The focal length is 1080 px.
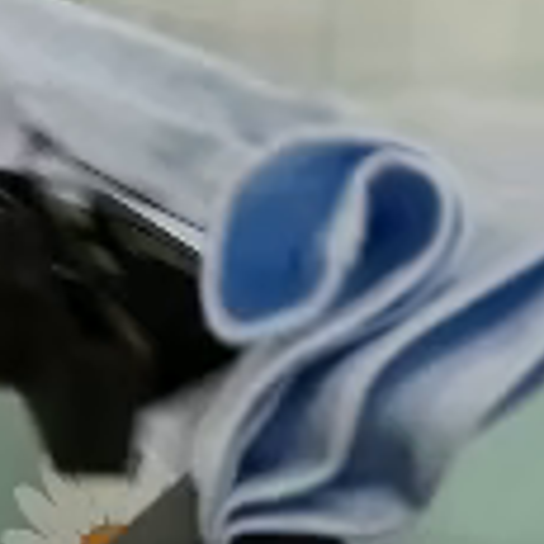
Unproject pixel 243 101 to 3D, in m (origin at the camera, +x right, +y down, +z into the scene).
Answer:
(-0.012, -0.073, 0.464)

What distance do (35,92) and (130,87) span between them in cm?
4.6

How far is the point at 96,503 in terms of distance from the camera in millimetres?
469

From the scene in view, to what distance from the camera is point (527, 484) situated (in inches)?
15.93

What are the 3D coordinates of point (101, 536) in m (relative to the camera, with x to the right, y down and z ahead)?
(-0.074, 0.115, 0.466)

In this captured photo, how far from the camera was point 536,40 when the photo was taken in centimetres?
42.4

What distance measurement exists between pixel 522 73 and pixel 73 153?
0.194 metres

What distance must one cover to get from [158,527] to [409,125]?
30.2cm

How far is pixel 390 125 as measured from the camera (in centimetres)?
44.2

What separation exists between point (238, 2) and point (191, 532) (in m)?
0.346

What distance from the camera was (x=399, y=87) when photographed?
44.1 cm

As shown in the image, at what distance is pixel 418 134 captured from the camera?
1.434ft

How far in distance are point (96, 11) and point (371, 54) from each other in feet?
0.437

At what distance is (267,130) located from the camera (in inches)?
18.08

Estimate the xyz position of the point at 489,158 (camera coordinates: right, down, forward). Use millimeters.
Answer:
(84, -44, 425)

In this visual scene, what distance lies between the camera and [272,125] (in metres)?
0.459

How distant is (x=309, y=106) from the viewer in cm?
45.4

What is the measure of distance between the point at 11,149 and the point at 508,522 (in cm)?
26.7
